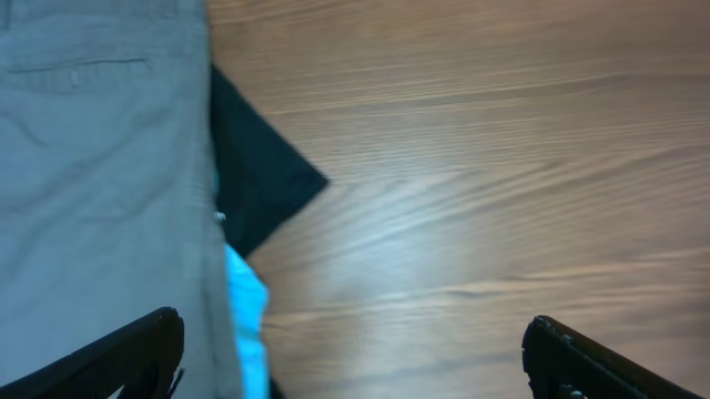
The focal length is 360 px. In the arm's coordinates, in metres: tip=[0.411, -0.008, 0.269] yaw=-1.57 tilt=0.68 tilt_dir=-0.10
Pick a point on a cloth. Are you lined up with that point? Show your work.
Cloth: at (112, 237)
Where the gripper would land if lowered vertically: (332, 292)
Error right in the image ≈ -0.194 m
Error up in the image ≈ 0.045 m
Image right, in the arm's axes = (cos(yaw), sin(yaw)) = (cos(-1.57), sin(-1.57)) = (0.001, -1.000)
Image up, in the arm's axes = (-sin(yaw), cos(yaw)) = (1.000, 0.001)
Move = error right * image right + error up * image up = -0.194 * (0.001, -1.000) + 0.045 * (1.000, 0.001) = (0.045, 0.194) m
New position = tip + move = (0.411, -0.008) + (0.045, 0.194) = (0.456, 0.186) m
Distance to move = sqrt(0.045^2 + 0.194^2) = 0.199 m
Lined up (within 0.02 m)? 0.199 >= 0.02, so no
